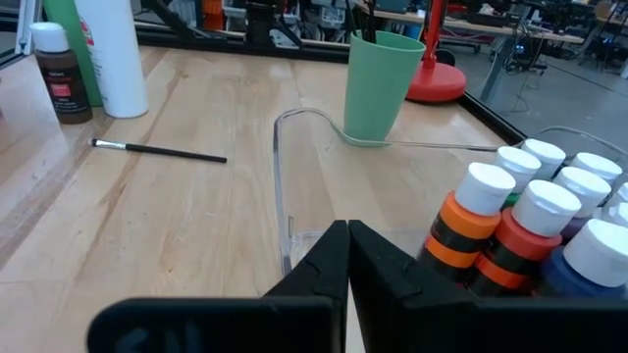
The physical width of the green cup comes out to 6.9 centimetres.
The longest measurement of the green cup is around 13.0 centimetres.
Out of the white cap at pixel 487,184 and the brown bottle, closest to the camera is the white cap.
